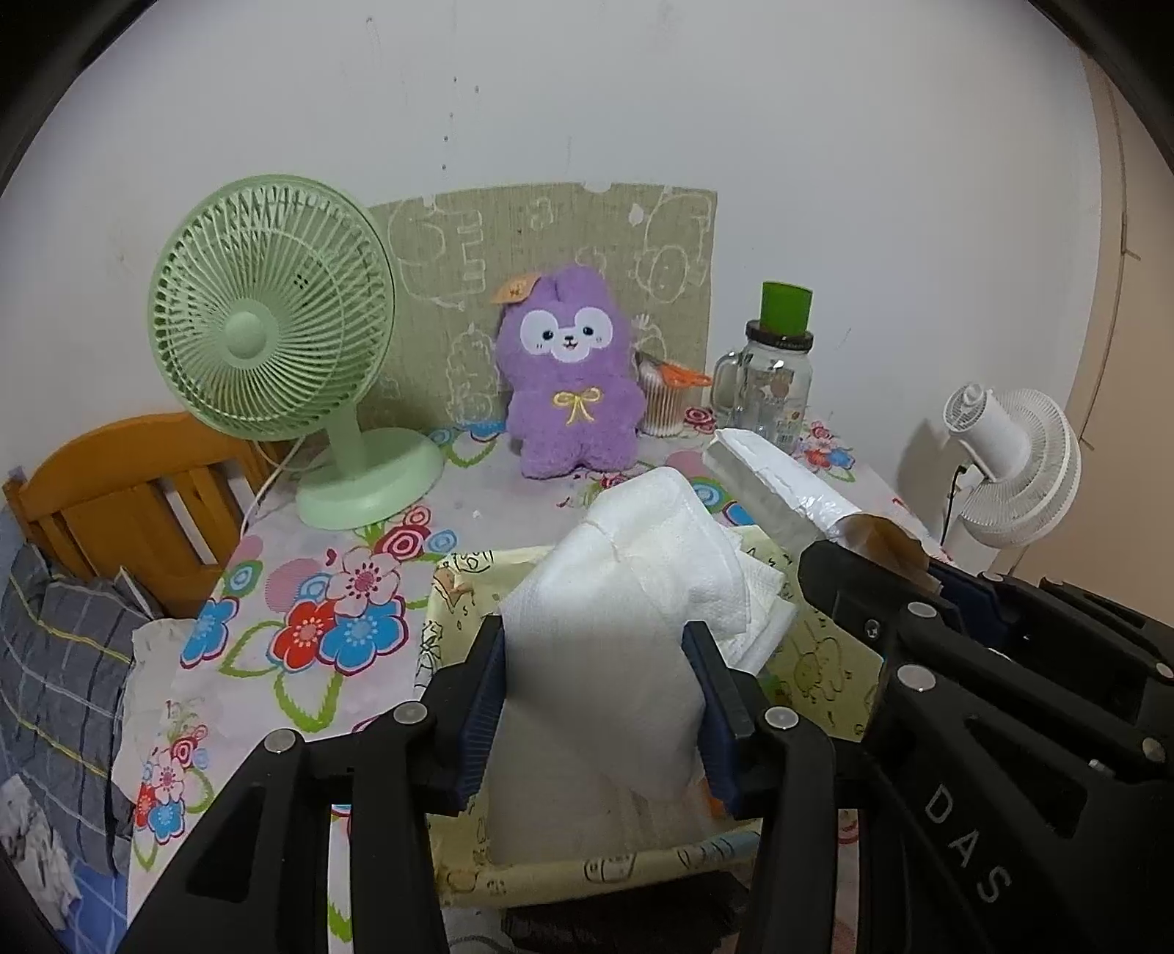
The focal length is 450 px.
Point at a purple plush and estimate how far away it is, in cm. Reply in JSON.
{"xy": [564, 343], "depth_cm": 41.6}
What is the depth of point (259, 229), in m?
0.193
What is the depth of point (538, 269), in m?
0.454
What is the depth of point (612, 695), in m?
0.099
